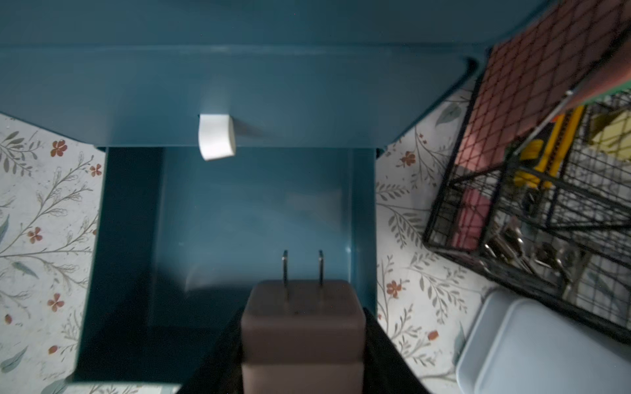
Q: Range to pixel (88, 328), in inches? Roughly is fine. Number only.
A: 6
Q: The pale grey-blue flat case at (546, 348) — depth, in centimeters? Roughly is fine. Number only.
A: 16
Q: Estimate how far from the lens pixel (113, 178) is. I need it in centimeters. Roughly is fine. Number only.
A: 15
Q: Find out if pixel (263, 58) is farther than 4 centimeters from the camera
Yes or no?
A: Yes.
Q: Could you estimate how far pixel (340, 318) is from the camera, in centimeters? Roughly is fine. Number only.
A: 7
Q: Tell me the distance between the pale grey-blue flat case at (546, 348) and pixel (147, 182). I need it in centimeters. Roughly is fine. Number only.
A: 33
